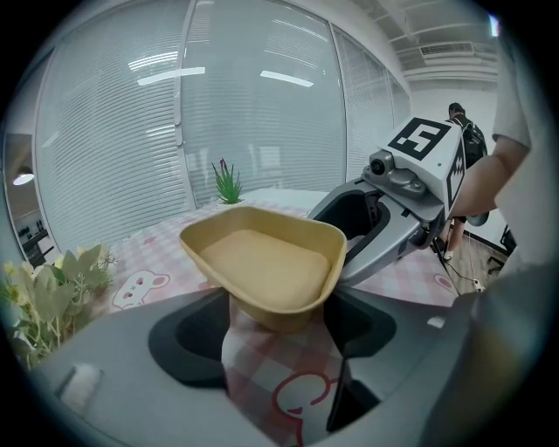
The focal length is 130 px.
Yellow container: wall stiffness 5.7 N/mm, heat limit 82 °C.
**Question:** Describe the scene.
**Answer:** A gripper holds a pale yellow, open container above a table covered with a pink and white checked cloth, while a second gripper with a black and white marker reaches in from the right. Green plants stand at the left and toward the back of the table. Behind it are glass panels with blinds, and a person in dark clothing stands in the background on the right.

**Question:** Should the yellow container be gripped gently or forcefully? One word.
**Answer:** Gently

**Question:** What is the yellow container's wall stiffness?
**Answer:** 5.7 N/mm

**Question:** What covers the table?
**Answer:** The table is covered with a pink and white checked cloth with cartoon animal drawings.

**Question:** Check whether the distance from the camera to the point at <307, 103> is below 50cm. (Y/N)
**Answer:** N.

